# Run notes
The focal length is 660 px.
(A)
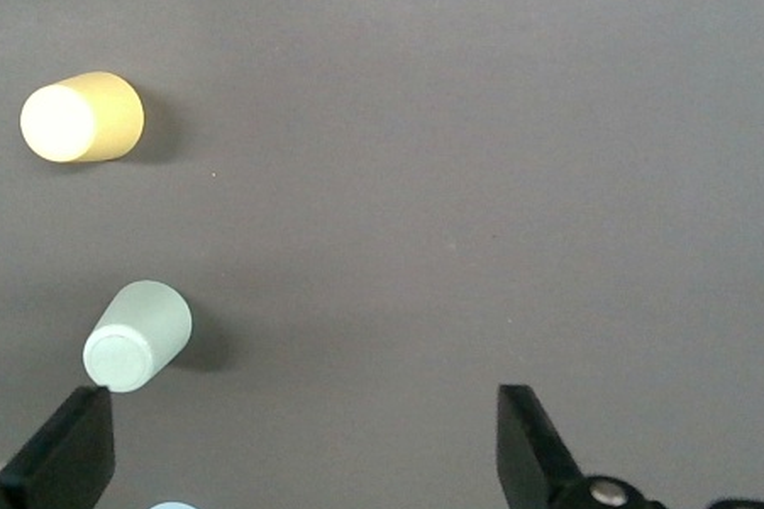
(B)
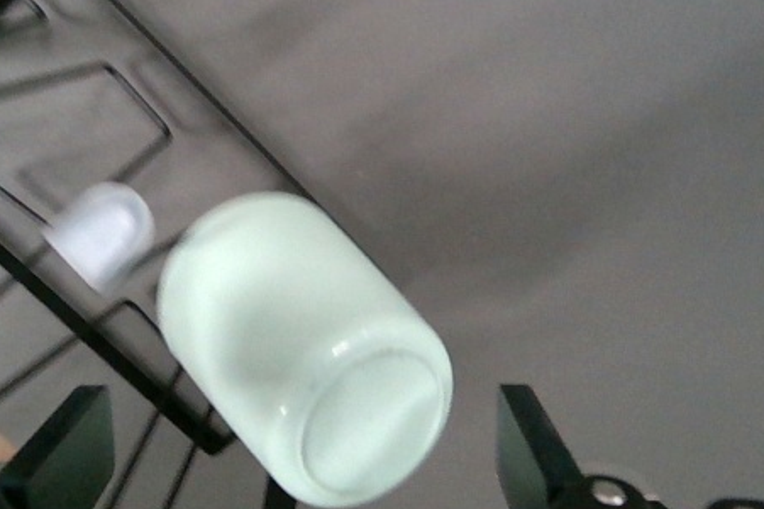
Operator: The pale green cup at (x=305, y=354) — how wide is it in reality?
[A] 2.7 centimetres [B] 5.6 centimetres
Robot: [B]
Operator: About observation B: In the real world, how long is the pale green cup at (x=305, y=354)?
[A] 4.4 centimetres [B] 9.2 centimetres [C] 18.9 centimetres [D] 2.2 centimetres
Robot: [B]
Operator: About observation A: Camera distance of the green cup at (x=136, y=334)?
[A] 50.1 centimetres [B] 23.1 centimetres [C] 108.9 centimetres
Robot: [A]
